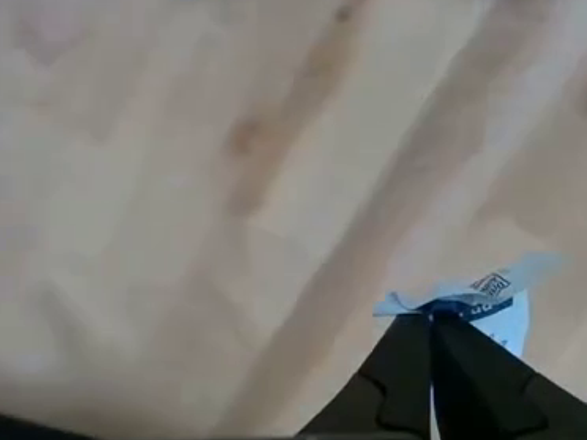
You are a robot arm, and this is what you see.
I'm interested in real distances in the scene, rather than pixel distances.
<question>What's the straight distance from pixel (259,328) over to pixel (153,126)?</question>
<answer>94 millimetres</answer>
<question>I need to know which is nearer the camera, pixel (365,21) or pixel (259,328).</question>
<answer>Pixel (365,21), by the look of it.</answer>
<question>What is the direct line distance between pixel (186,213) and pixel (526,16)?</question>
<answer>They're about 150 millimetres apart.</answer>
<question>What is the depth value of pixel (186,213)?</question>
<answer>Close to 205 millimetres.</answer>
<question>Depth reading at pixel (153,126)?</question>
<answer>Looks like 192 millimetres.</answer>
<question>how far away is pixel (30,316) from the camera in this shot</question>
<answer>Its depth is about 216 millimetres.</answer>
